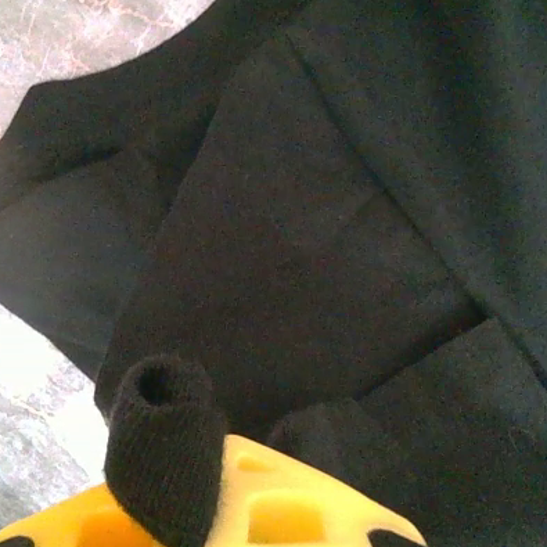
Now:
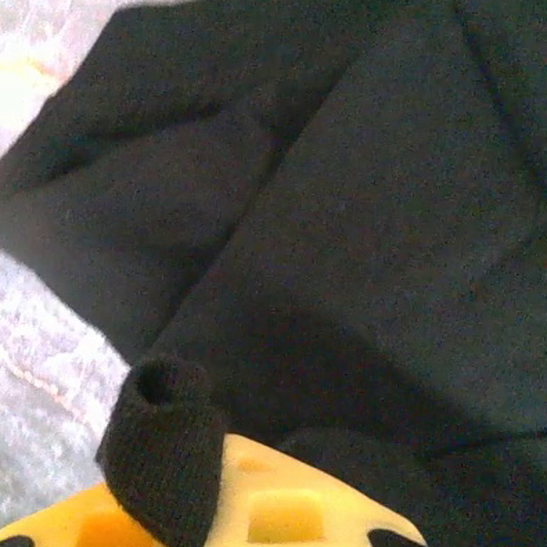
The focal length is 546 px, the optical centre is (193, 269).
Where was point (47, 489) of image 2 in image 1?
[13, 483]
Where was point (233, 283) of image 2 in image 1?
[144, 279]
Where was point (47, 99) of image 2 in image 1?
out of view
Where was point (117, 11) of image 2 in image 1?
[30, 88]
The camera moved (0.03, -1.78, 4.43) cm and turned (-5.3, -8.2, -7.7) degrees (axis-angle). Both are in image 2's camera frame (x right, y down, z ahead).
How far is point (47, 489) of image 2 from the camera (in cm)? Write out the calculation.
Same point in image 1: (13, 483)
Lens distortion: small
With the camera's turn undone = (13, 483) rotated by (5.3, 8.2, 7.7) degrees = (78, 401)
Disparity in y = 401 − 489 = -88 px
Pixels from centre = 401 − 269 = 132 px
Depth = (focal length × move down − pixels from centre × move ahead) / disparity = (546 × (-1.78) − 132 × 4.43) / (-88) = (-971.88 − 584.76) / (-88) = -1556.64 / (-88) = 17.7 cm
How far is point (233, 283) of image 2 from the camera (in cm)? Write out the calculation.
Same point in image 1: (144, 279)
Lens distortion: small
With the camera's turn undone = (144, 279) rotated by (5.3, 8.2, 7.7) degrees = (225, 227)
Disparity in y = 227 − 283 = -56 px
Pixels from centre = 227 − 269 = -42 px
Depth = (focal length × move down − pixels from centre × move ahead) / disparity = (546 × (-1.78) − (-42) × 4.43) / (-56) = (-971.88 − (-186.06)) / (-56) = -785.82 / (-56) = 14.0 cm
